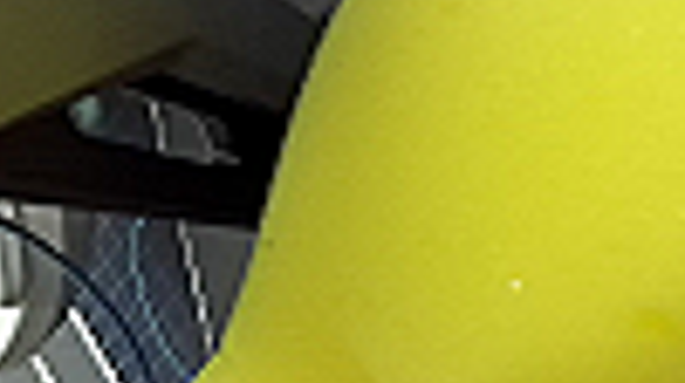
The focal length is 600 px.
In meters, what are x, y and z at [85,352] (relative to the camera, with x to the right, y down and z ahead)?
(-0.467, 0.296, 1.128)

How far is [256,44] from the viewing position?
0.178 metres

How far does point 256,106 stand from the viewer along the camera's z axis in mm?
197

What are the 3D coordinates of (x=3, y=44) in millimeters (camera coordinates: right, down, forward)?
(-71, -31, 133)

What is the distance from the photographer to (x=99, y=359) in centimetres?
112.8

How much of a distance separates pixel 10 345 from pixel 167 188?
1.650 feet

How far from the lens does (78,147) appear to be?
0.526ft

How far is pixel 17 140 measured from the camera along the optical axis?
14.7cm

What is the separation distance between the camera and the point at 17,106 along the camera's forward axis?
13.7 cm

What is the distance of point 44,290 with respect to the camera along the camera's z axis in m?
0.567

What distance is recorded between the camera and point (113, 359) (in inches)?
44.31

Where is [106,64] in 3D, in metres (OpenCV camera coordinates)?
(-0.055, -0.030, 0.148)

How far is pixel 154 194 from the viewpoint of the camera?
178 millimetres

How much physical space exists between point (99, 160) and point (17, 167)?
0.070 ft
